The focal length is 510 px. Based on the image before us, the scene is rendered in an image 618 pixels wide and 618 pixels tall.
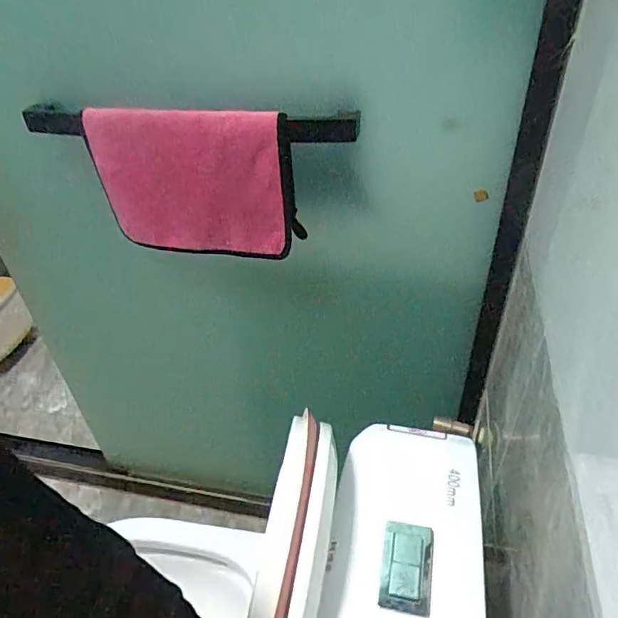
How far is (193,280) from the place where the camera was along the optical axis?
0.80 metres

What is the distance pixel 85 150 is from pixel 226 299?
292 mm

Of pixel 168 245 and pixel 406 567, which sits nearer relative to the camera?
pixel 406 567

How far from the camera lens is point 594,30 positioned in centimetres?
52.1

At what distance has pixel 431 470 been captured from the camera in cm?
55.2

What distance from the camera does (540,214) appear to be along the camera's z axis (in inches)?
25.74

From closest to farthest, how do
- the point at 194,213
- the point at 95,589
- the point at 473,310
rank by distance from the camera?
the point at 95,589 → the point at 194,213 → the point at 473,310

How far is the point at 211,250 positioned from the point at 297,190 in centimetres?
16.4

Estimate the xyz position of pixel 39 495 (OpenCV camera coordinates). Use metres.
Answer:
(-0.132, 0.091, 0.250)

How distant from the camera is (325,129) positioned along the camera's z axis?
637 millimetres

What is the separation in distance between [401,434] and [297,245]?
1.053 ft

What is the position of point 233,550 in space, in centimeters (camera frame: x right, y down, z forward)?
(-12.8, 40.9, 86.4)

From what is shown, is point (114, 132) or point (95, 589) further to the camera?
point (114, 132)

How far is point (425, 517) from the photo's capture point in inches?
20.19

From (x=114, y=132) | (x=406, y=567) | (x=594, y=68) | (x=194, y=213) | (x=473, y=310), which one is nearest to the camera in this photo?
(x=406, y=567)

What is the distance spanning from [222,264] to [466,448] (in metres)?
0.44

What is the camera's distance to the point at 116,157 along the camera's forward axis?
67.9 cm

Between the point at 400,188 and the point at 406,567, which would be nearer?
the point at 406,567

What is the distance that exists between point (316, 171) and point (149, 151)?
225 millimetres

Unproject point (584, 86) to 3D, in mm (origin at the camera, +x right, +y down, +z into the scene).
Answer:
(300, -242, 554)

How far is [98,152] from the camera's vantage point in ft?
2.21

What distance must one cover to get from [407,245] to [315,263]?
141 millimetres

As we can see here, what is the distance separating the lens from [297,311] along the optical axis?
819mm
